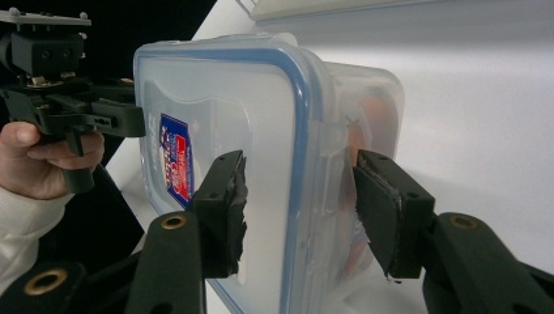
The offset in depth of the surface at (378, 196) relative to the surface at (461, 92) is -96 mm.
